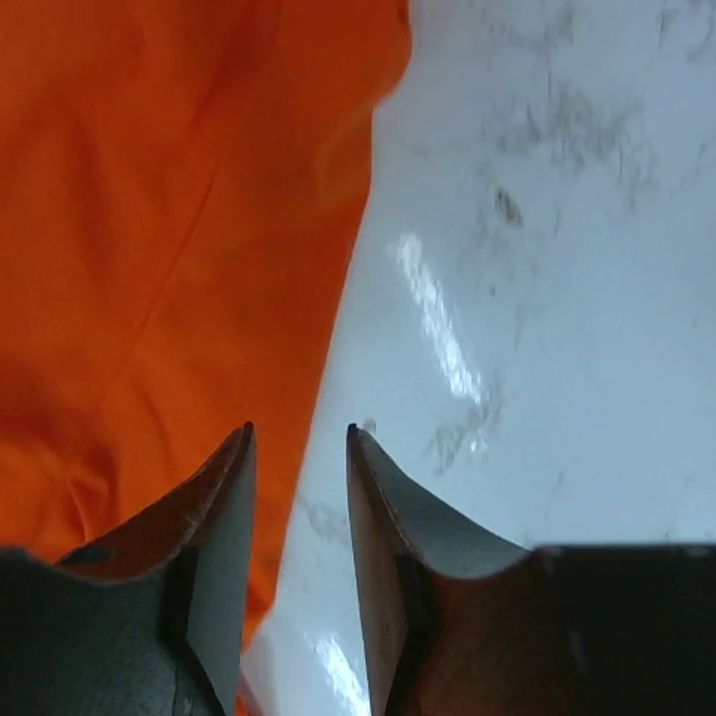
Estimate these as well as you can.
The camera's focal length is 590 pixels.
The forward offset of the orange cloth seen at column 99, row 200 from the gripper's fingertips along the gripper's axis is 60 millimetres.
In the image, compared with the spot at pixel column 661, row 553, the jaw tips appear higher.
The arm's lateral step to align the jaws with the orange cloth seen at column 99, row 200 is 57 millimetres left.
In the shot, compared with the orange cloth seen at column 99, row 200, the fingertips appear lower.
